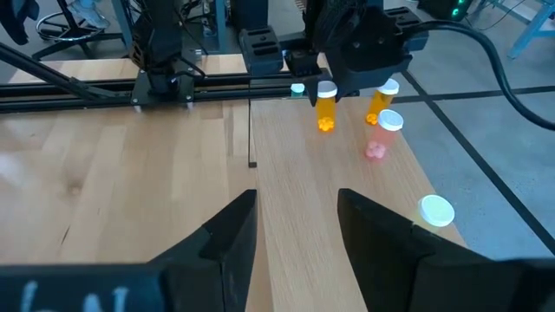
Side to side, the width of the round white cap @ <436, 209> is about 27 mm.
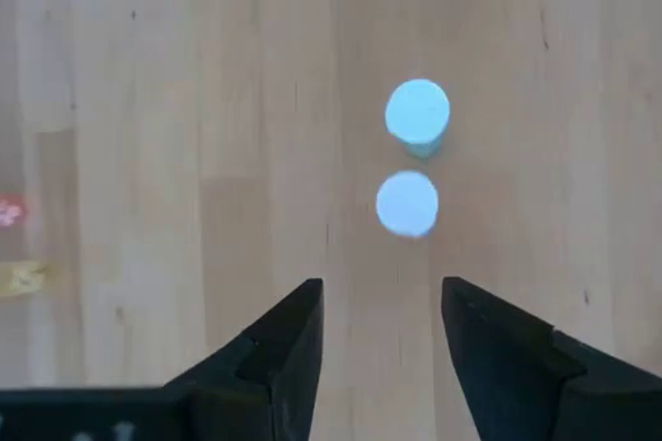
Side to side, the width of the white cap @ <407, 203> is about 25 mm.
